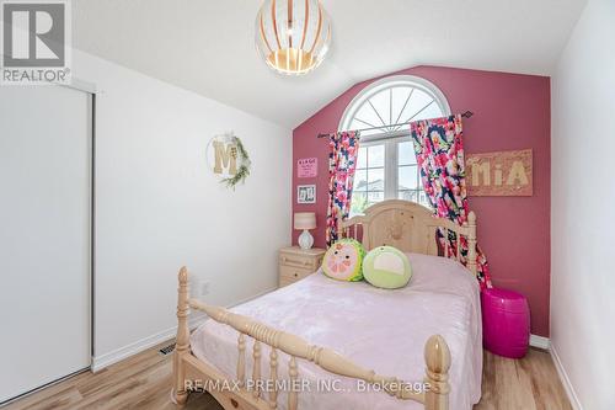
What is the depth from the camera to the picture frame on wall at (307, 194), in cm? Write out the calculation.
Opposite edges: (296, 193), (316, 193)
Actual size across the view ≈ 26.7 cm
Size in pixels = 316 − 296 = 20 px
Focal length ≈ 270 px
Distance = focal length × actual size / size in pixels = 270 × 26.7 / 20 = 360.4 cm
